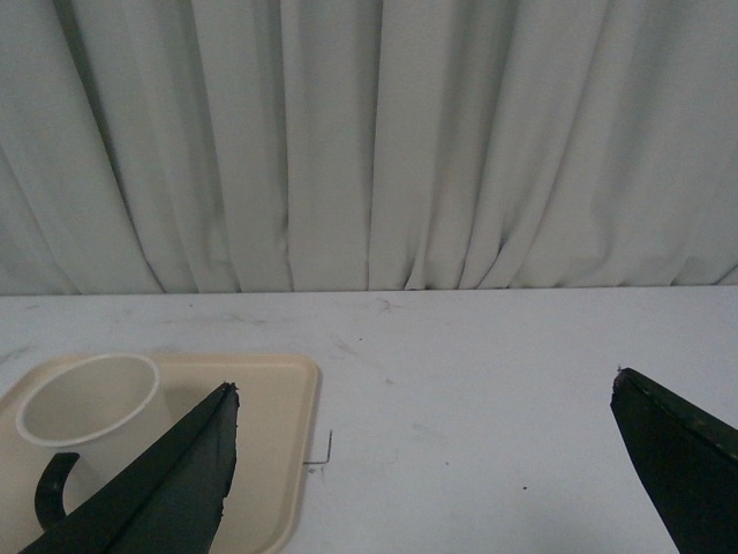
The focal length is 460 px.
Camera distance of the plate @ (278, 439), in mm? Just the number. 414
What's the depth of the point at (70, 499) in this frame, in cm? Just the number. 31.2
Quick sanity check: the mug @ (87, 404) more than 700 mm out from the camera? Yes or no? No
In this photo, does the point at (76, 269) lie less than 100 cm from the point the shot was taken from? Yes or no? Yes
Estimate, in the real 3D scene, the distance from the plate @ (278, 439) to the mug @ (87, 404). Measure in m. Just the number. 0.158
